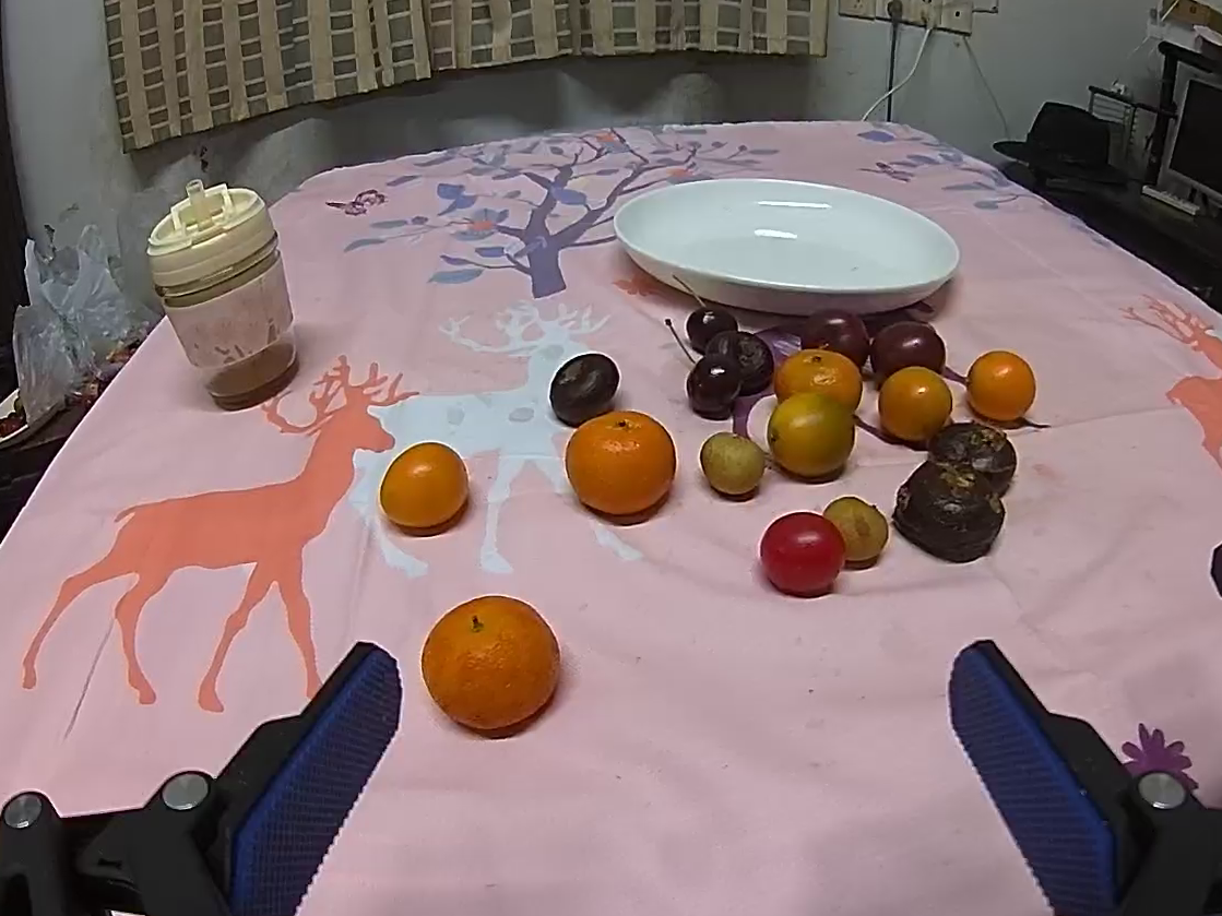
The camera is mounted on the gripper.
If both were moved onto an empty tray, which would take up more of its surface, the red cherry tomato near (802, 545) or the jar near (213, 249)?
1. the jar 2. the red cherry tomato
1. the jar
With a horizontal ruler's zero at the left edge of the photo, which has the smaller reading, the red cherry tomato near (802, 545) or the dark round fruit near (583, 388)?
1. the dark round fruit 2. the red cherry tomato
1. the dark round fruit
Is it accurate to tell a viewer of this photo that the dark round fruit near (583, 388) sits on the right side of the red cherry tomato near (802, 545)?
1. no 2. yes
1. no
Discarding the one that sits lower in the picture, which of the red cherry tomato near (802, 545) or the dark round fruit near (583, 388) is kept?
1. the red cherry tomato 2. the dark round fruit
2. the dark round fruit
